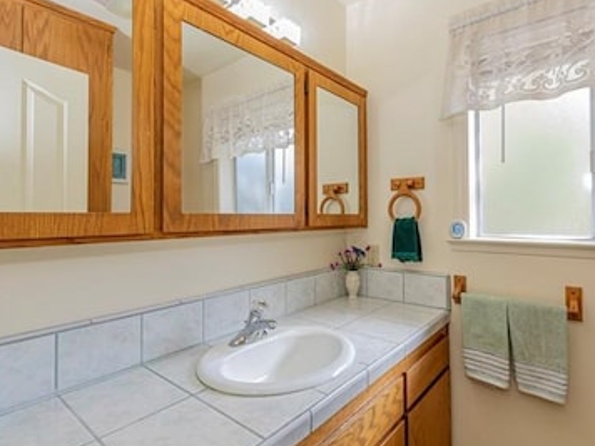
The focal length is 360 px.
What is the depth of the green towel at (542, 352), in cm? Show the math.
Opposite edges: (540, 303), (539, 398)
True size ≈ 35.8 cm
Size in pixels = √((540 − 539)² + (398 − 303)²) = 95 px
Depth = focal length × true size ÷ size in pixels = 360 × 35.8 ÷ 95 = 135.7 cm
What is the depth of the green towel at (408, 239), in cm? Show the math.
Opposite edges: (406, 216), (406, 263)
True size ≈ 21.9 cm
Size in pixels = 263 − 216 = 47 px
Depth = focal length × true size ÷ size in pixels = 360 × 21.9 ÷ 47 = 167.7 cm
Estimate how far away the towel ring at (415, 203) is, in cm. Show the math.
Opposite edges: (386, 206), (422, 206)
True size ≈ 17.3 cm
Size in pixels = 422 − 386 = 36 px
Depth = focal length × true size ÷ size in pixels = 360 × 17.3 ÷ 36 = 173.0 cm
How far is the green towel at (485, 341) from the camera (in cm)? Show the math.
Opposite edges: (483, 295), (487, 385)
True size ≈ 36.9 cm
Size in pixels = √((487 − 483)² + (385 − 295)²) = 90 px
Depth = focal length × true size ÷ size in pixels = 360 × 36.9 ÷ 90 = 147.6 cm
